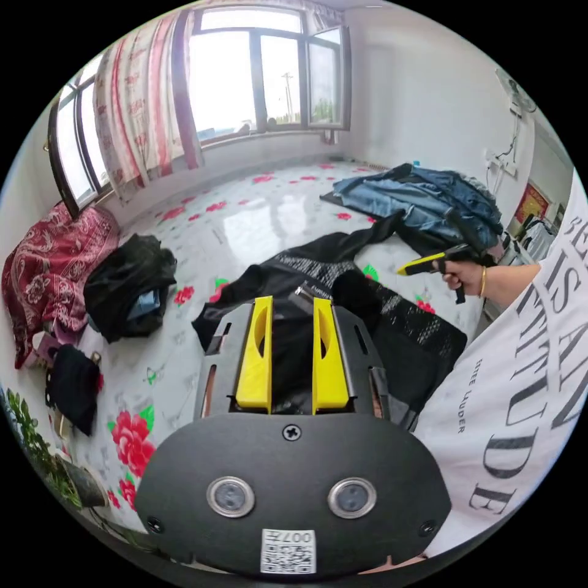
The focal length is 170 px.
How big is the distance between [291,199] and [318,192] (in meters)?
0.213

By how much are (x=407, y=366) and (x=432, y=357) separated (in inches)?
3.12

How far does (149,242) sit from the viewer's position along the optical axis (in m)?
0.457

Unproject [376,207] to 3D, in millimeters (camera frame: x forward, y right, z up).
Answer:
(710, 392, 447)

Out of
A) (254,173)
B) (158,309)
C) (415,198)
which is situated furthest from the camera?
(254,173)

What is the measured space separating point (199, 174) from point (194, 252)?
1.082m

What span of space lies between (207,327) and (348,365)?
0.397m

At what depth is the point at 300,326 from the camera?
0.400 m

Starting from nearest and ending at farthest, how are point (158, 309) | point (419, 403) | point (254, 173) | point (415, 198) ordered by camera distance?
point (419, 403) < point (158, 309) < point (415, 198) < point (254, 173)

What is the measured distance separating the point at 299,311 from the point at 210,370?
36.6 centimetres

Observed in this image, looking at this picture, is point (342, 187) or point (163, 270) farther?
point (342, 187)

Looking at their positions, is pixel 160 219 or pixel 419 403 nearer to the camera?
pixel 419 403

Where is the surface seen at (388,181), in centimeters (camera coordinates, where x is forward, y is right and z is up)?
(70.0, 48.7, 61.9)

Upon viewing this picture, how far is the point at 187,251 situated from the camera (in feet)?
2.162

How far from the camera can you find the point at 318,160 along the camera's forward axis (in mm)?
1621

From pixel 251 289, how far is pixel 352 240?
39.8 centimetres

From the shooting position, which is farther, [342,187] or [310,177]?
[310,177]

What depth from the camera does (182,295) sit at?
50.9 cm

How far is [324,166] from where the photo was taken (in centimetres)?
145.2

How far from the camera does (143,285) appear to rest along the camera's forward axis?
1.317ft

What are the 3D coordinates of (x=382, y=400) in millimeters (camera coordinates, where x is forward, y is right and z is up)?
(61, 37, -43)

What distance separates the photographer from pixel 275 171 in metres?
1.356

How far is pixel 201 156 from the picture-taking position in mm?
1025
